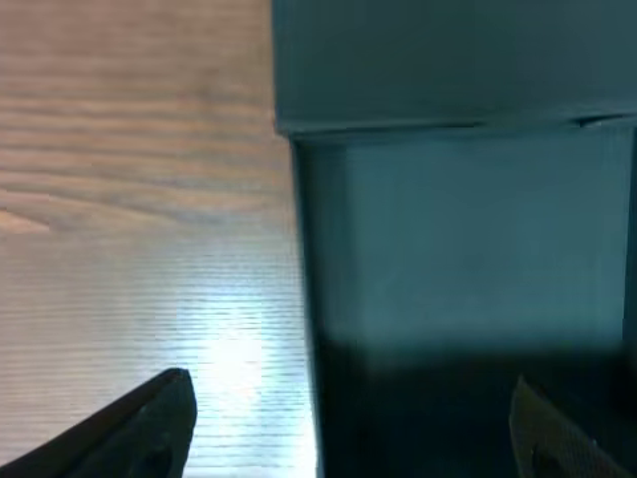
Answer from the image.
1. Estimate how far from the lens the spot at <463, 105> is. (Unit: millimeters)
159 mm
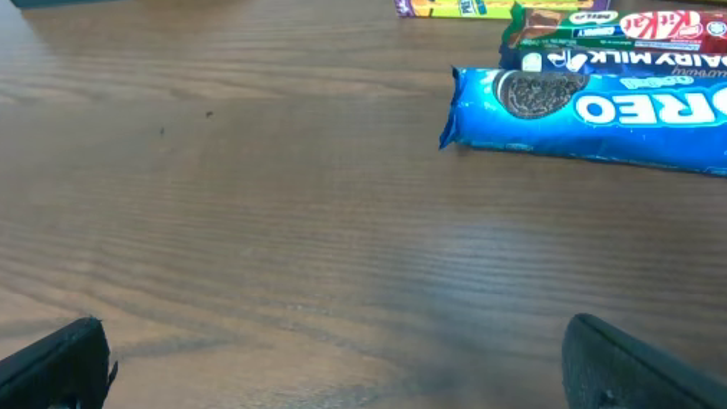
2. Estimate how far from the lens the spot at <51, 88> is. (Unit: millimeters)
403 mm
